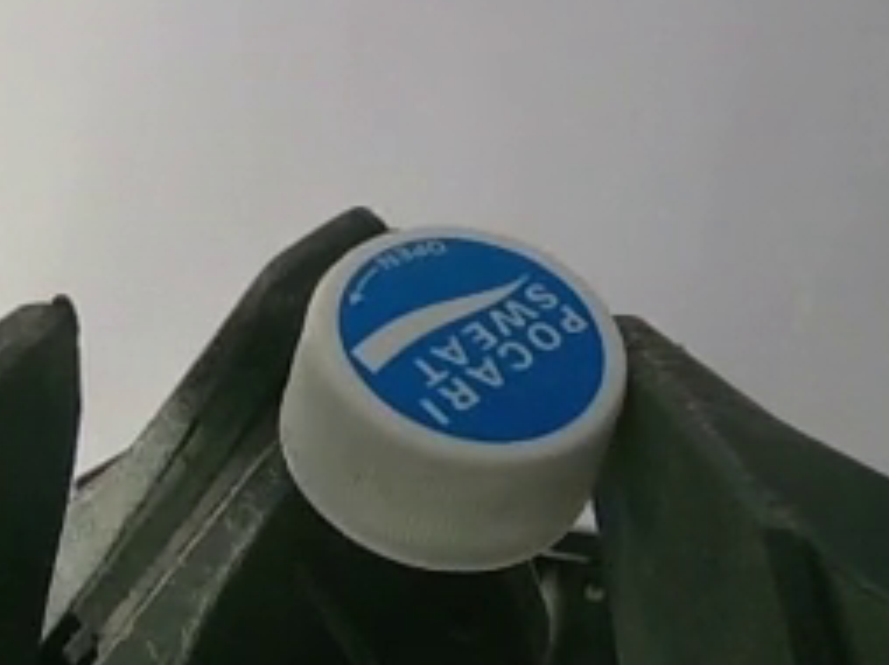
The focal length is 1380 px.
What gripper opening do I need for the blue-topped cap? 3.1 centimeters, roughly.
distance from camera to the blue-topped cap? 12.7 centimeters or so.
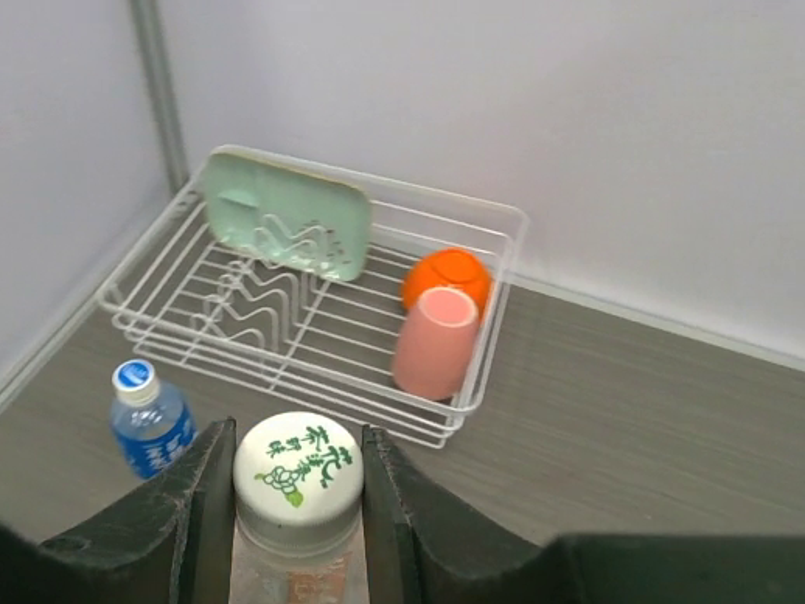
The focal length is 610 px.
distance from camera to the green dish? 75.6 centimeters or so.
